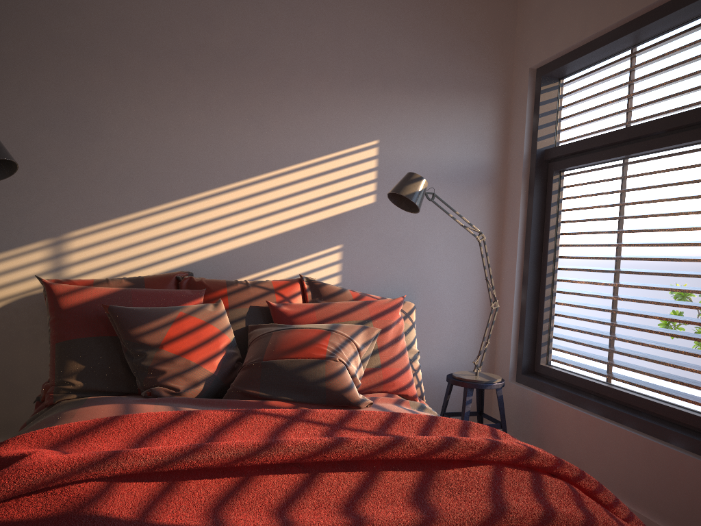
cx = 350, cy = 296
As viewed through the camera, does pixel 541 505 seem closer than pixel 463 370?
Yes

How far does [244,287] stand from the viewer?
3.24 metres

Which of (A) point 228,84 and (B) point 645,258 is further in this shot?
(A) point 228,84

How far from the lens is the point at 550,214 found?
3664mm

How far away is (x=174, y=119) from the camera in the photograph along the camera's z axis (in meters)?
3.36

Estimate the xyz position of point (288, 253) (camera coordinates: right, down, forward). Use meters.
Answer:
(-0.37, -0.26, 3.59)

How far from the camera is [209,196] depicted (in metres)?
3.44

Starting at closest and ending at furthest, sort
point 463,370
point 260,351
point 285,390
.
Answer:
point 285,390 → point 260,351 → point 463,370

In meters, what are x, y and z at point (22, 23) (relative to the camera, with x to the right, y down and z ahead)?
(-1.70, -1.41, 3.13)

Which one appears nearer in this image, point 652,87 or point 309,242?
point 652,87

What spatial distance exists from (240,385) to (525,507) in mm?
1356

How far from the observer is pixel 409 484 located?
66.6 inches

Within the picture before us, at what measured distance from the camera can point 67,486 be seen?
4.84ft

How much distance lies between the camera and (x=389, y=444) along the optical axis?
170cm

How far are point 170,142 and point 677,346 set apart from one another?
9.11 ft

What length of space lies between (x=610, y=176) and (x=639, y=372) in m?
1.04

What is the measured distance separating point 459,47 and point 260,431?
2.89m

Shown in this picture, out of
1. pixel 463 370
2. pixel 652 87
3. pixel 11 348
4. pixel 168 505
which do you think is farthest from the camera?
pixel 463 370

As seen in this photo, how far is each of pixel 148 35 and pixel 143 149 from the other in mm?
612

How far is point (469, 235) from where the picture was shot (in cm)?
389

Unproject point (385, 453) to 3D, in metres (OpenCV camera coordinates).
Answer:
(0.10, 0.44, 1.68)

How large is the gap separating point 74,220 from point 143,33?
108 centimetres

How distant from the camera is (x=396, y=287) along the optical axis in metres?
3.78
